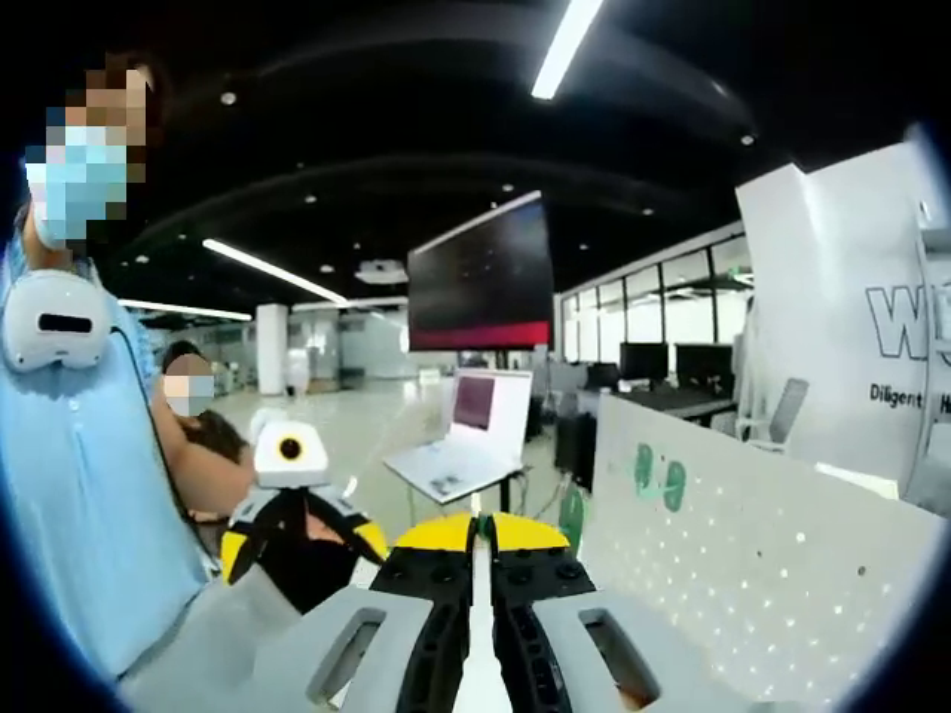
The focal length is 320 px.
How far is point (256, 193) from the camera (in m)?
2.033
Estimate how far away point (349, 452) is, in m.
3.443
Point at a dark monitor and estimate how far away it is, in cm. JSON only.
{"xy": [645, 360], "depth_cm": 266.1}
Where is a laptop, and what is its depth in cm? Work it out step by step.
Pixel: (477, 453)
Endpoints: (427, 493), (528, 372)
Apparent size = sqrt((528 - 427)^2 + (493 - 372)^2) = 158 px
True size ≈ 39.9 cm
Depth = focal length * true size / apparent size = 320 * 39.9 / 158 = 80.8 cm
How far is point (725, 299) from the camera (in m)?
2.751
